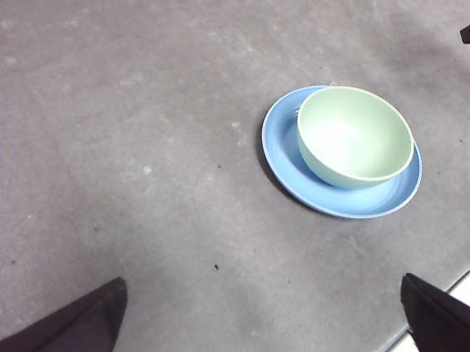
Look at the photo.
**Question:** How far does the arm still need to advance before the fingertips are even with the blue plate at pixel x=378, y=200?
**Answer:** 30.3 cm.

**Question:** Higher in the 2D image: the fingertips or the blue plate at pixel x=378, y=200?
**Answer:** The blue plate at pixel x=378, y=200.

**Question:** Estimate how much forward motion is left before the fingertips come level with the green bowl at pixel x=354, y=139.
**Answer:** 37.5 cm.

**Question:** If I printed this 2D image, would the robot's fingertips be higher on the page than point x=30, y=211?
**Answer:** No.

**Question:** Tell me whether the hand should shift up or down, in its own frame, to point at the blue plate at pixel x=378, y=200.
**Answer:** Down.

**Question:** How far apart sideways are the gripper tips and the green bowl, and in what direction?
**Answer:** 11.5 cm right.

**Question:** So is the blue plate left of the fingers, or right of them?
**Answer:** Right.

